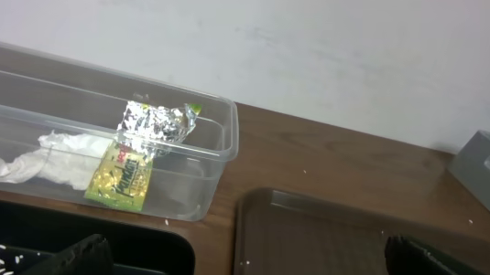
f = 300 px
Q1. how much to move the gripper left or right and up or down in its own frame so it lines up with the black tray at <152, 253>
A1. Left: 8.0 cm and down: 12.1 cm

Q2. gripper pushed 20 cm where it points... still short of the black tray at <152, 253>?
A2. No

